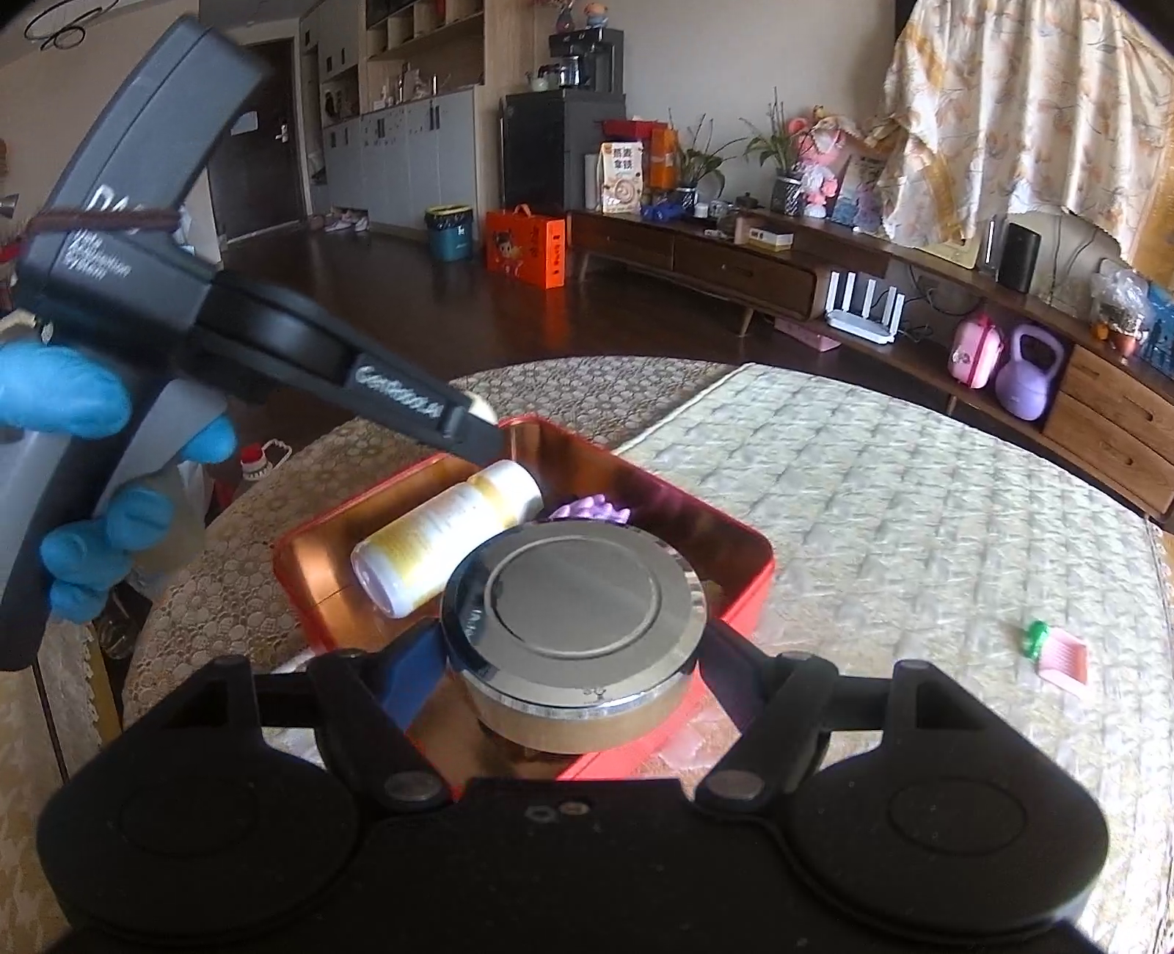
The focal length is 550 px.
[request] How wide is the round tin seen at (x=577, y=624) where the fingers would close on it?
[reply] 5.6 cm
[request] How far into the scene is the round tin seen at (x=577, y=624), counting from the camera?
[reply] 11.7 cm
